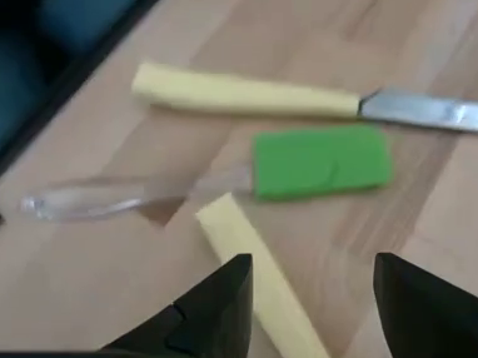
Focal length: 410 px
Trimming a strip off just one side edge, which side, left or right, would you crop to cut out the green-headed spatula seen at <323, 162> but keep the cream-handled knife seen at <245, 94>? right
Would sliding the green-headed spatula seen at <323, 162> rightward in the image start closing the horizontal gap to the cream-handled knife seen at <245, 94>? no
